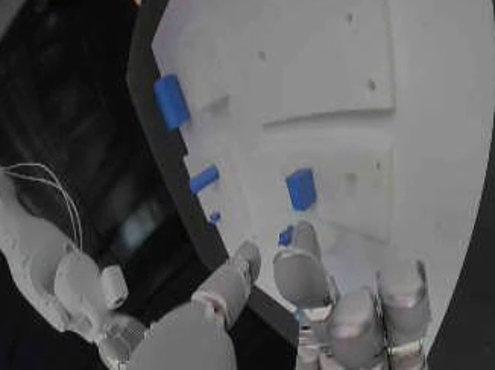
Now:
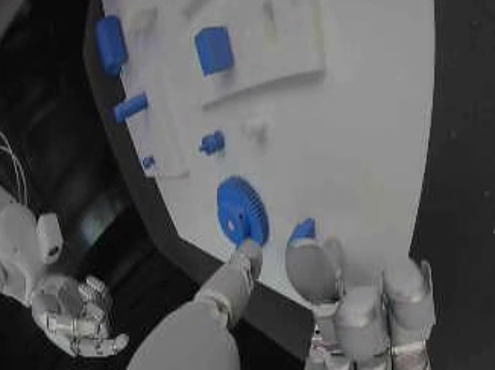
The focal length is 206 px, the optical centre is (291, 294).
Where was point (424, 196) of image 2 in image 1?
[450, 321]
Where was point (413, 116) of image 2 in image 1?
[451, 279]
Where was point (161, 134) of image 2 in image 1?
[231, 202]
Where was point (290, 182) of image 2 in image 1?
[354, 284]
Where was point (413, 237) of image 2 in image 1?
[440, 339]
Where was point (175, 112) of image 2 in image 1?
[246, 190]
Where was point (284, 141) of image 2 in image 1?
[354, 259]
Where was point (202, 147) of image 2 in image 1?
[281, 242]
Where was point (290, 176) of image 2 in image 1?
[355, 281]
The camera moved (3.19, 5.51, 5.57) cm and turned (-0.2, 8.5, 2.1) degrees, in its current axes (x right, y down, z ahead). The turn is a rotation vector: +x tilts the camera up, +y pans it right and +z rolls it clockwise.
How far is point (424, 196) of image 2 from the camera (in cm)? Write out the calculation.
In image 1: (450, 321)
Lens distortion: too large to triangulate
Estimated depth ≈ 9.4 cm
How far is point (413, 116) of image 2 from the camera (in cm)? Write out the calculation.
In image 1: (451, 279)
Lens distortion: too large to triangulate
Estimated depth ≈ 7.2 cm
